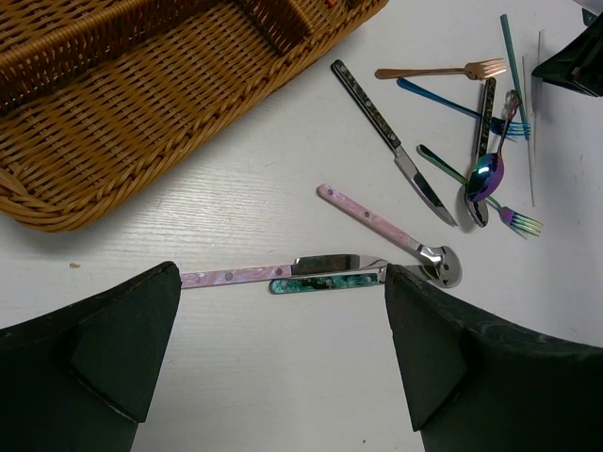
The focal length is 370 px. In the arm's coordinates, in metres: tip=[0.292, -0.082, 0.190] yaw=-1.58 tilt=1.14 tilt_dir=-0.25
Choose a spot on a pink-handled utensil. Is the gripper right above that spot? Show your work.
Pink-handled utensil: at (226, 277)
Where the gripper would land: (194, 286)
Error right in the picture ≈ 0.027 m
Error up in the picture ≈ 0.008 m
Picture right, in the arm's axes = (cos(yaw), sin(yaw)) = (cos(-1.58), sin(-1.58)) = (-0.009, -1.000)
Picture up, in the arm's axes = (-sin(yaw), cos(yaw)) = (1.000, -0.009)
Move = error right · picture right + error up · picture up = 0.027 · (-0.009, -1.000) + 0.008 · (1.000, -0.009) = (0.008, -0.027) m
New position = tip + move = (0.292, -0.082) + (0.008, -0.027) = (0.300, -0.109) m
Length of the move = √(0.008² + (-0.027)²) = 0.028 m
Lined up (within 0.02 m)? 0.028 ≥ 0.02, so no
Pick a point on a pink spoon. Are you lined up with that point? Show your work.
Pink spoon: at (377, 221)
Where the gripper would land: (194, 286)
Error right in the picture ≈ 0.180 m
Error up in the picture ≈ 0.070 m
Picture right, in the arm's axes = (cos(yaw), sin(yaw)) = (cos(-1.58), sin(-1.58)) = (-0.009, -1.000)
Picture up, in the arm's axes = (-sin(yaw), cos(yaw)) = (1.000, -0.009)
Move = error right · picture right + error up · picture up = 0.180 · (-0.009, -1.000) + 0.070 · (1.000, -0.009) = (0.068, -0.181) m
New position = tip + move = (0.292, -0.082) + (0.068, -0.181) = (0.360, -0.263) m
Length of the move = √(0.068² + (-0.181)²) = 0.193 m
Lined up (within 0.02 m)? 0.193 ≥ 0.02, so no
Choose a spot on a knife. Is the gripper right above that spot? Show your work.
Knife: at (391, 141)
Where the gripper would land: (194, 286)
Error right in the picture ≈ 0.204 m
Error up in the picture ≈ 0.163 m
Picture right, in the arm's axes = (cos(yaw), sin(yaw)) = (cos(-1.58), sin(-1.58)) = (-0.009, -1.000)
Picture up, in the arm's axes = (-sin(yaw), cos(yaw)) = (1.000, -0.009)
Move = error right · picture right + error up · picture up = 0.204 · (-0.009, -1.000) + 0.163 · (1.000, -0.009) = (0.161, -0.205) m
New position = tip + move = (0.292, -0.082) + (0.161, -0.205) = (0.453, -0.287) m
Length of the move = √(0.161² + (-0.205)²) = 0.261 m
Lined up (within 0.02 m)? 0.261 ≥ 0.02, so no
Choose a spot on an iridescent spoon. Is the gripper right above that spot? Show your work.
Iridescent spoon: at (485, 174)
Where the gripper would land: (194, 286)
Error right in the picture ≈ 0.335 m
Error up in the picture ≈ 0.140 m
Picture right, in the arm's axes = (cos(yaw), sin(yaw)) = (cos(-1.58), sin(-1.58)) = (-0.009, -1.000)
Picture up, in the arm's axes = (-sin(yaw), cos(yaw)) = (1.000, -0.009)
Move = error right · picture right + error up · picture up = 0.335 · (-0.009, -1.000) + 0.140 · (1.000, -0.009) = (0.137, -0.336) m
New position = tip + move = (0.292, -0.082) + (0.137, -0.336) = (0.429, -0.418) m
Length of the move = √(0.137² + (-0.336)²) = 0.363 m
Lined up (within 0.02 m)? 0.363 ≥ 0.02, so no
